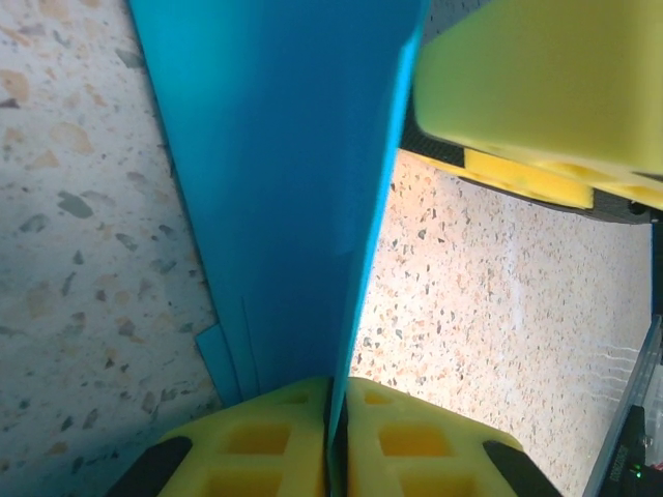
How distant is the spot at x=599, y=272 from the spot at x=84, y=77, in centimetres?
34.5
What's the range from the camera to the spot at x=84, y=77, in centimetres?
6.3
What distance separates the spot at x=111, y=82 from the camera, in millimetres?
66
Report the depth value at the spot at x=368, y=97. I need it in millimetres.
95
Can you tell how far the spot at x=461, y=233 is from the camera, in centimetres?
14.9
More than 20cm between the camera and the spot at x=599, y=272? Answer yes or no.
Yes.
